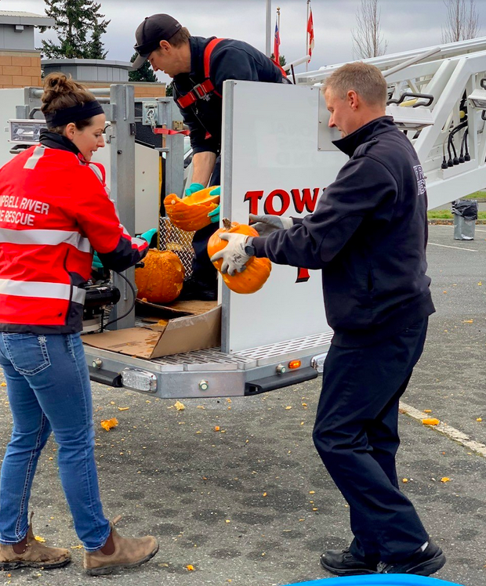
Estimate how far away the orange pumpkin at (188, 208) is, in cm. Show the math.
Opposite edges: (163, 203), (219, 203)
Real size ≈ 32.2 cm
Apparent size = 219 - 163 = 56 px
Focal length ≈ 790 px
Distance = focal length × real size / apparent size = 790 × 32.2 / 56 = 454.3 cm
